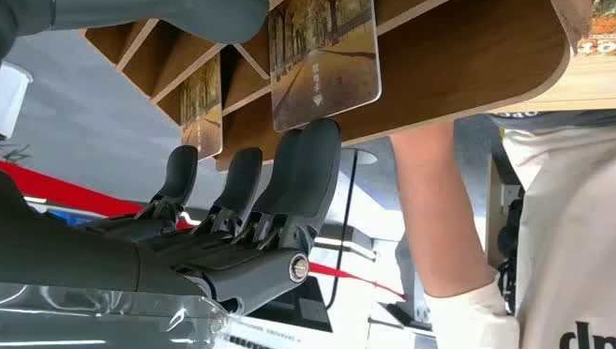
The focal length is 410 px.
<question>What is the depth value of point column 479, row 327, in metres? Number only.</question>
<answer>0.440</answer>
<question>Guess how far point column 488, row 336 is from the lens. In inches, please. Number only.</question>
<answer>17.3</answer>
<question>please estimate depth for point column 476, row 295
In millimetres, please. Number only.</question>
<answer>437</answer>
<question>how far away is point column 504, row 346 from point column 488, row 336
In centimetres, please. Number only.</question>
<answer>2.2</answer>
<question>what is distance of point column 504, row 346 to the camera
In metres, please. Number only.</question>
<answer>0.443</answer>
